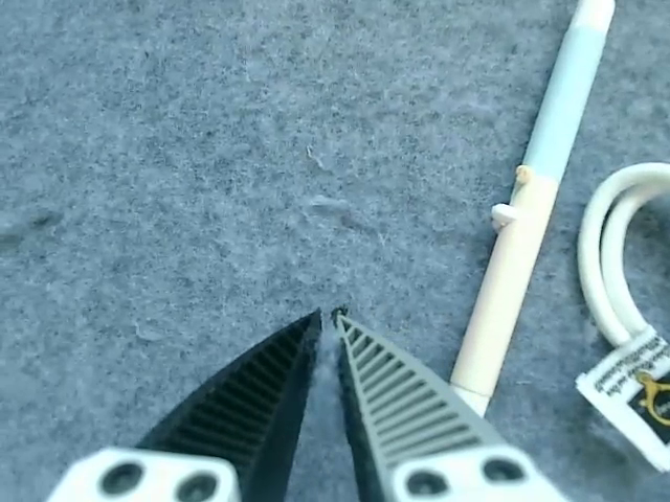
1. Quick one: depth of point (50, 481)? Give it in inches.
About 6.3 inches.
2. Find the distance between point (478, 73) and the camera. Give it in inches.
6.1 inches or so.
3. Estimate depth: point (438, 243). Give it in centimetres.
The camera is 14.9 centimetres from point (438, 243).
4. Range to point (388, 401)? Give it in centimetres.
It's roughly 9.6 centimetres from the lens.
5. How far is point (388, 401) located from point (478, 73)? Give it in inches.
Close to 4.4 inches.
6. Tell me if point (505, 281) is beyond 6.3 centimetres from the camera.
yes
